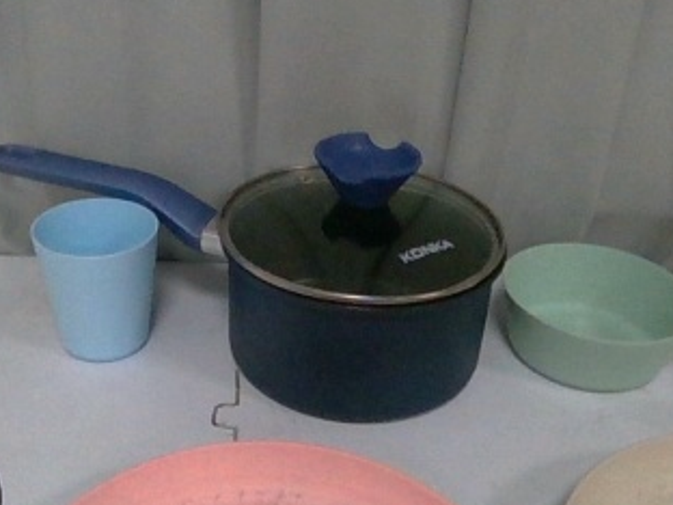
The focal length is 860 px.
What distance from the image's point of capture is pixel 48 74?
54.0 cm

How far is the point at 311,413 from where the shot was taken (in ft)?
1.660

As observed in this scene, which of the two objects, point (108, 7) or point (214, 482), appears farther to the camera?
point (108, 7)

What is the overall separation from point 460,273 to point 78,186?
0.256m

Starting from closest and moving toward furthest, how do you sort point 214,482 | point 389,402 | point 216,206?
point 214,482
point 389,402
point 216,206

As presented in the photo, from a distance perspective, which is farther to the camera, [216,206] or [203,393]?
[216,206]

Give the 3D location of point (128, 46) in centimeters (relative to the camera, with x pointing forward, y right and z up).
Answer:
(53.3, -13.1, 12.9)

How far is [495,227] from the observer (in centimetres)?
53.0

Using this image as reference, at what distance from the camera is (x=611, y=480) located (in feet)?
1.477

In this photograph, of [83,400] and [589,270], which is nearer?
[83,400]

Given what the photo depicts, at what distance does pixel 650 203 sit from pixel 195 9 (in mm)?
345

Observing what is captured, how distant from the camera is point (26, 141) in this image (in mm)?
572

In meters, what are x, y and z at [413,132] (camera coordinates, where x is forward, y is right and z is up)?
(0.579, 0.049, 0.079)

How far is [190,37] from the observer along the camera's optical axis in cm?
53.4

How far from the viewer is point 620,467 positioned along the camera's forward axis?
0.456m

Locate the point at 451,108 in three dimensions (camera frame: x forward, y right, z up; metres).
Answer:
(0.575, 0.074, 0.093)

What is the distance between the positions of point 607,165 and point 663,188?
0.159ft

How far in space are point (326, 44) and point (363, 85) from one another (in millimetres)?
37

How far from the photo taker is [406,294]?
46.1cm

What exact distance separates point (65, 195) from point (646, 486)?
411 millimetres

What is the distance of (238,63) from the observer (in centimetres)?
54.8

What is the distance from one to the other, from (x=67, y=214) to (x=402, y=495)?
27.1cm

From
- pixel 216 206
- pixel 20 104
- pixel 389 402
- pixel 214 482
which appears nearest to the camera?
pixel 214 482
